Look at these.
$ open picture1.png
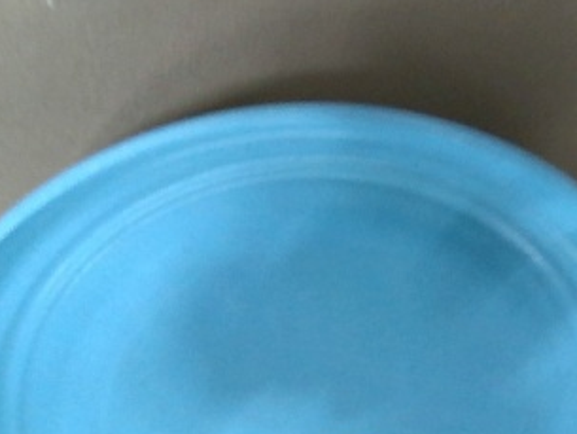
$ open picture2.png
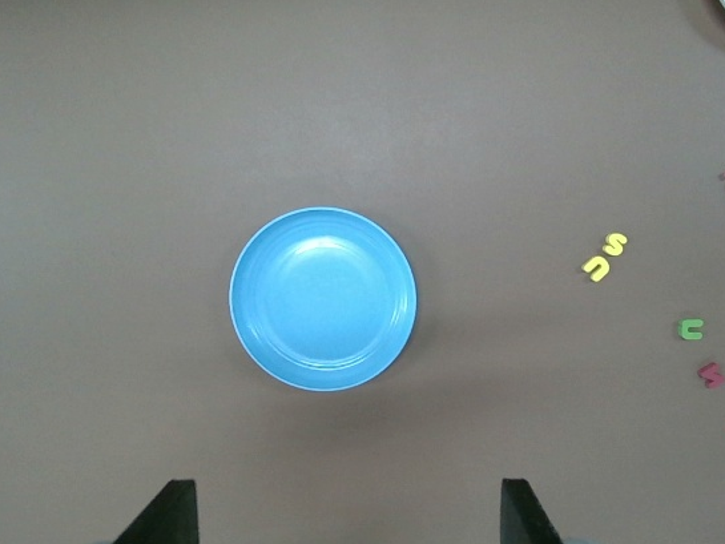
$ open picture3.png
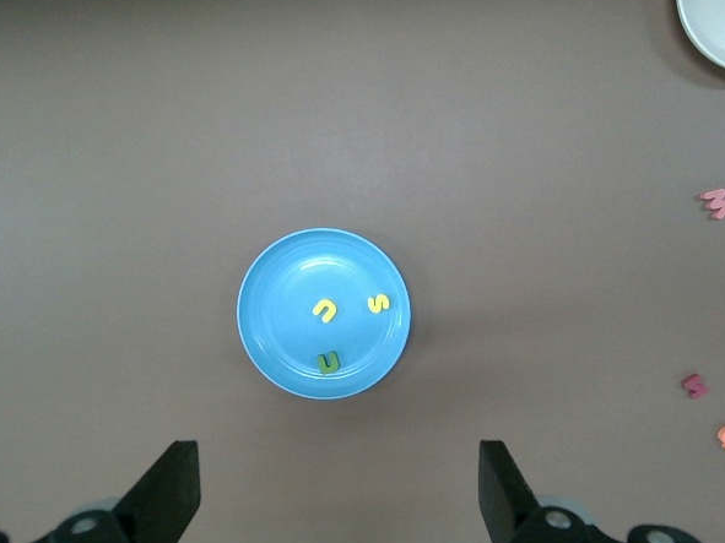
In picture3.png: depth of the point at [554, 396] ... 564 millimeters
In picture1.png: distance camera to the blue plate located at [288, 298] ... 182 millimeters
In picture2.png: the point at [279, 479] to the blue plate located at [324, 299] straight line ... 219 millimeters
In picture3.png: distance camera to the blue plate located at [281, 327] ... 560 millimeters
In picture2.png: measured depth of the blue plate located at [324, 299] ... 564 millimeters
